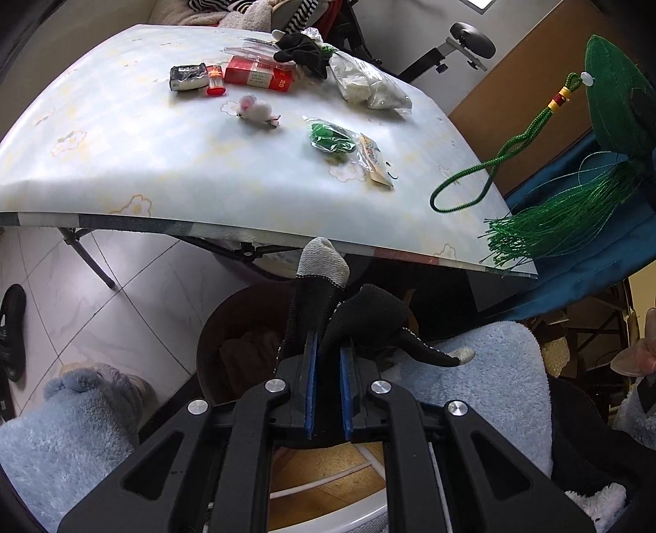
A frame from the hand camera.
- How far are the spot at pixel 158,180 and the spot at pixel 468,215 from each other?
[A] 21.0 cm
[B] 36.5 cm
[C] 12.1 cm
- [B] 36.5 cm
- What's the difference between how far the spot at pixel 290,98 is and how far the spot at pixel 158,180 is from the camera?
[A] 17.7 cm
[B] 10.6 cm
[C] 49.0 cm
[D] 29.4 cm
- [B] 10.6 cm
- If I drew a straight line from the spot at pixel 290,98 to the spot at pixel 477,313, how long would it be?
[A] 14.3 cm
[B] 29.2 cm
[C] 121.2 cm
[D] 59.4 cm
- [D] 59.4 cm
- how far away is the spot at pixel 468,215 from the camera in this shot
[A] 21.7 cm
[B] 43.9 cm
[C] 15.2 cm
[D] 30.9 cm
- [D] 30.9 cm
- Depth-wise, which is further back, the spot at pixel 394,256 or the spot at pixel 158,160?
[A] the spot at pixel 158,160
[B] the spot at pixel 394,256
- [B] the spot at pixel 394,256
